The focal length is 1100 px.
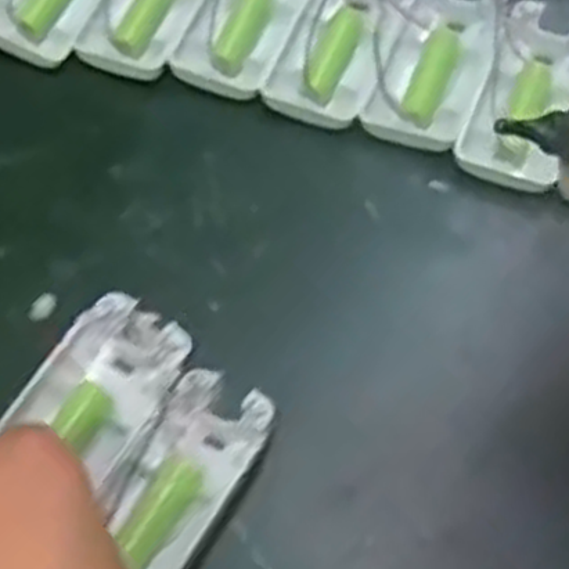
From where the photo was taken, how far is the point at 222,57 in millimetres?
501

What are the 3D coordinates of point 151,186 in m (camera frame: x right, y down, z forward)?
(-0.058, -0.043, 0.483)

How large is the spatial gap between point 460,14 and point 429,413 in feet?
0.645

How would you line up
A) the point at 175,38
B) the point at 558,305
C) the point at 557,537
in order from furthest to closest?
the point at 175,38, the point at 558,305, the point at 557,537

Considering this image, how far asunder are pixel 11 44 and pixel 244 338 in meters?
0.182

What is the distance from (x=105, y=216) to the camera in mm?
475

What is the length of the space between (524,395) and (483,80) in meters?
0.141

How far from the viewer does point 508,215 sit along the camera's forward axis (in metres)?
0.471

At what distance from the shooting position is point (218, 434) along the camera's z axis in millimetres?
423

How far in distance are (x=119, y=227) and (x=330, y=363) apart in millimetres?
108

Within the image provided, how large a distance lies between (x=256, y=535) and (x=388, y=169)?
0.556ft

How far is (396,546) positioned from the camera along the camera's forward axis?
410 millimetres

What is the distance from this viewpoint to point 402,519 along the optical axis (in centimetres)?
41.6

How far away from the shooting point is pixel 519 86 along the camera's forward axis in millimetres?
498

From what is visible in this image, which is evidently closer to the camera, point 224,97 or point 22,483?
point 22,483

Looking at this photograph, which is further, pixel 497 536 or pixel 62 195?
pixel 62 195

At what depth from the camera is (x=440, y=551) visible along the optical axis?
1.346ft

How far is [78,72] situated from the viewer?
511mm

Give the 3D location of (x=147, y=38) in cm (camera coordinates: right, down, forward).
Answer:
(-6.3, -11.3, 50.8)

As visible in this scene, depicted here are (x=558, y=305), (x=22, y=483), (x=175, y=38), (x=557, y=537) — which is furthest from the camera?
(x=175, y=38)

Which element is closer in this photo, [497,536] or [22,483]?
[22,483]

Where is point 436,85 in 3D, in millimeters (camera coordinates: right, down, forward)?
(68, -90, 494)

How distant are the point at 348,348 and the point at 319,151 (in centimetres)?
9.3
